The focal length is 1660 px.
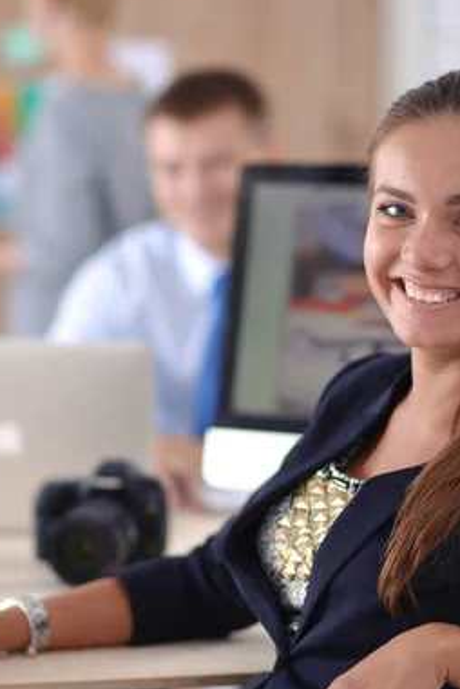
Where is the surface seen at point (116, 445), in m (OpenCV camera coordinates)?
(-0.16, 0.14, 2.31)

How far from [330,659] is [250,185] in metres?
1.03

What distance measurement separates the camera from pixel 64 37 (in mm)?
4705

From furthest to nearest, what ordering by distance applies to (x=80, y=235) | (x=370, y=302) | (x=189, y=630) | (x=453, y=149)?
(x=80, y=235)
(x=370, y=302)
(x=189, y=630)
(x=453, y=149)

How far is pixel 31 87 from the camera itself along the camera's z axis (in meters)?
4.98

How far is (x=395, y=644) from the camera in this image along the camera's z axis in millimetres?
1296

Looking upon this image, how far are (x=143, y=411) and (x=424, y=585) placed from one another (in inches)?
40.4

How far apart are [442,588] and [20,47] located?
154 inches

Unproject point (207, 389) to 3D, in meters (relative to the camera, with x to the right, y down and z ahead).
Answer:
(-0.04, 0.07, 2.62)

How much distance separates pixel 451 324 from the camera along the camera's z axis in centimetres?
143

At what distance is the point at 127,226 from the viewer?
4.46 metres

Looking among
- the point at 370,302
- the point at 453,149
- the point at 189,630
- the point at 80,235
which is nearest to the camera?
the point at 453,149

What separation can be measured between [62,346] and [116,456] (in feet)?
0.57

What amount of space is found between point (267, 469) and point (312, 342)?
18cm

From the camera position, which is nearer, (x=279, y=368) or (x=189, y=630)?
(x=189, y=630)

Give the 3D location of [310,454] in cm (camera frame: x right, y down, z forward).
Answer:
(8, 10, 157)

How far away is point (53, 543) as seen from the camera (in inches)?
76.6

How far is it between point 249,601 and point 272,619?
0.05 m

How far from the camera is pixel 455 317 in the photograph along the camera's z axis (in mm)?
1428

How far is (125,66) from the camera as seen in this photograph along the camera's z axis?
16.4ft

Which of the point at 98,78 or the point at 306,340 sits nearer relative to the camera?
the point at 306,340

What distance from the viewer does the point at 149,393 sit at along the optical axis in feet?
7.60

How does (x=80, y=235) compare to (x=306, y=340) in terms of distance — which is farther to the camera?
(x=80, y=235)
